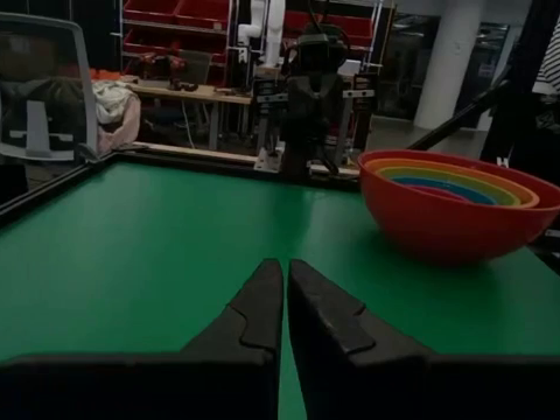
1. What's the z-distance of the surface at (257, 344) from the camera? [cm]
6.1cm
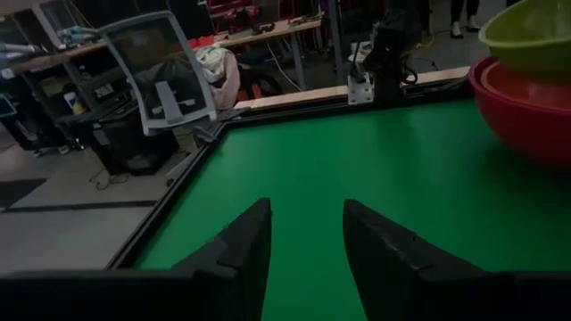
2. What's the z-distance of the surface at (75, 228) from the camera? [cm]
203.0cm
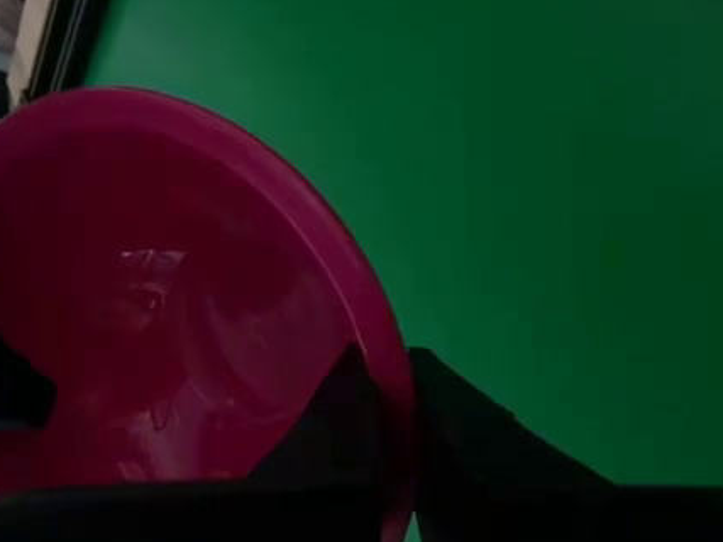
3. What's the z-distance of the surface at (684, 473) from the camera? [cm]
19.6cm
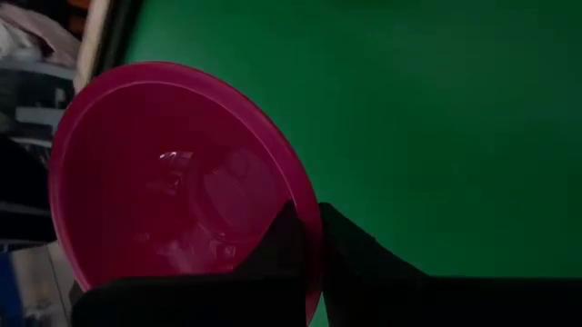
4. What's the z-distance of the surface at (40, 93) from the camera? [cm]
149.3cm
